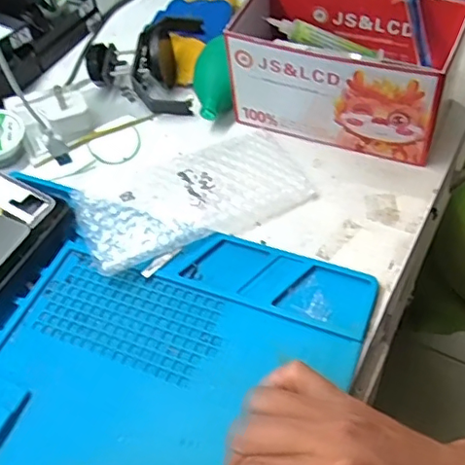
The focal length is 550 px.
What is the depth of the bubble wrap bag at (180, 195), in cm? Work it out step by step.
Edges: (85, 243), (296, 162)
Real size ≈ 17.9 cm
Apparent size = √((296 - 85)² + (243 - 162)²) = 226 px
Depth = focal length · real size / apparent size = 550 · 17.9 / 226 = 43.6 cm
